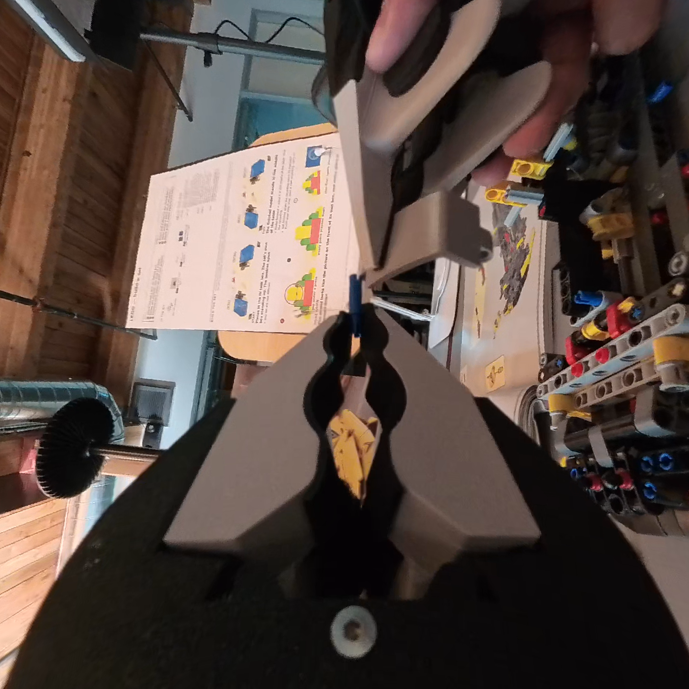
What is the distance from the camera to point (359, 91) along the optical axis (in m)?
0.13

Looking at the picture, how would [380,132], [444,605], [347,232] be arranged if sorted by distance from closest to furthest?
[444,605], [380,132], [347,232]

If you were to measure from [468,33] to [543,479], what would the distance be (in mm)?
119

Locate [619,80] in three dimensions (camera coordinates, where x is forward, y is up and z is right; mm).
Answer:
(182, 123, 130)

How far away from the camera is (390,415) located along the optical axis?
10.0 centimetres

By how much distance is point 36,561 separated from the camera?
10.878 ft

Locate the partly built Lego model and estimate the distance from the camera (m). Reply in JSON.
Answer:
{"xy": [645, 378], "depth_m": 0.127}

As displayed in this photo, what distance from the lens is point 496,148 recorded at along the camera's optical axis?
0.461 ft

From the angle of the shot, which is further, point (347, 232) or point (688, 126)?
point (347, 232)

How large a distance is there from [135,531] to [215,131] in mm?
5098

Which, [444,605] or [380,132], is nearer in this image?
[444,605]

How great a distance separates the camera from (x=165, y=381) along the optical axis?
13.023 feet

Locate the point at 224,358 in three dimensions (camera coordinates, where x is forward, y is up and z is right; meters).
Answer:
(4.446, -0.181, -1.364)

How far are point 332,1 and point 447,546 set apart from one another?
17.9 centimetres

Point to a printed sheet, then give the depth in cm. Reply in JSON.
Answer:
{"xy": [240, 245], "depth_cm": 59.3}

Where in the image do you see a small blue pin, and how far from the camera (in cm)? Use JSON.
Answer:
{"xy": [355, 302], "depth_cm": 13.9}

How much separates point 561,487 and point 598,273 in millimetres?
124

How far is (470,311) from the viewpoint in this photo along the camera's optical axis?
1.358ft

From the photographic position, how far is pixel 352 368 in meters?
0.56

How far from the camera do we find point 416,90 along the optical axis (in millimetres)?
124
